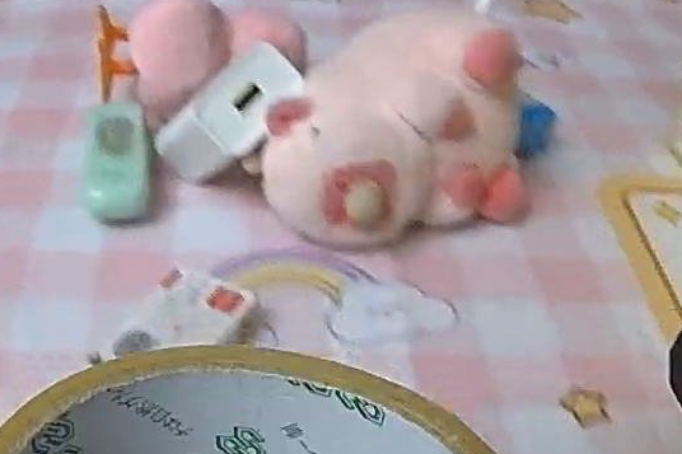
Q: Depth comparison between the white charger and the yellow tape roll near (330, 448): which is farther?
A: The white charger.
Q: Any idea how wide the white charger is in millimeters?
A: 30mm.
